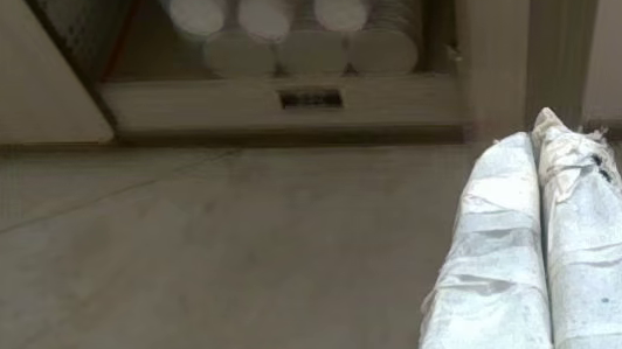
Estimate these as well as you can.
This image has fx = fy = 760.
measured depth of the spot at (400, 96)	845mm.
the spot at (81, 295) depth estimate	893mm.
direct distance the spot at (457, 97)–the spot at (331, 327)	287mm.
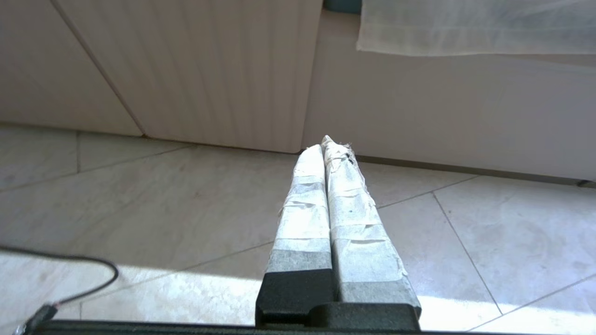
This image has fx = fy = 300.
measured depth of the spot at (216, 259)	730mm.
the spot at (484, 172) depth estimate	887mm.
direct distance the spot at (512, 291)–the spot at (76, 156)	1203mm.
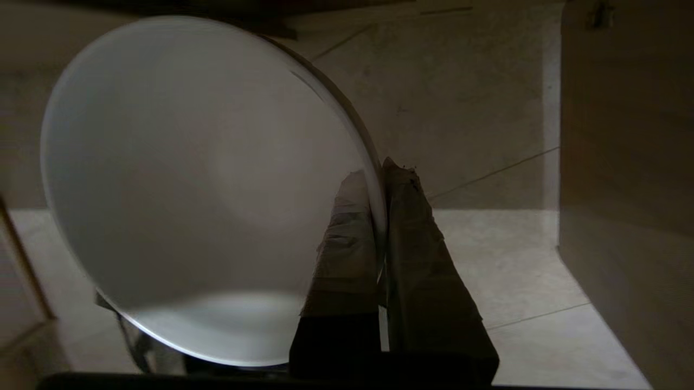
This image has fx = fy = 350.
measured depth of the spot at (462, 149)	651mm.
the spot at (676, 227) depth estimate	313mm.
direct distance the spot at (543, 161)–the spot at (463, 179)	142mm.
